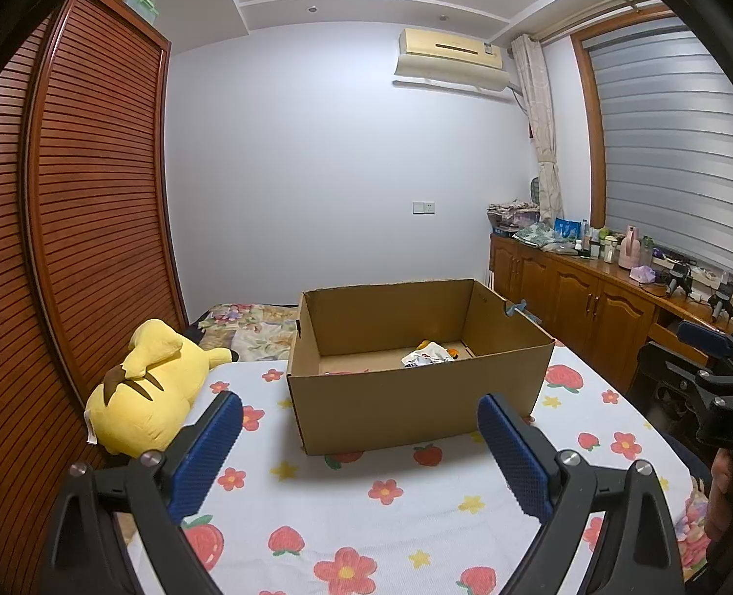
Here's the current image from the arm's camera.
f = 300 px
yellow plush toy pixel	x=143, y=385
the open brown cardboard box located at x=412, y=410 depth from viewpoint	0.30m
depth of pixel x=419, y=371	0.28m
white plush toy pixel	can't see any white plush toy
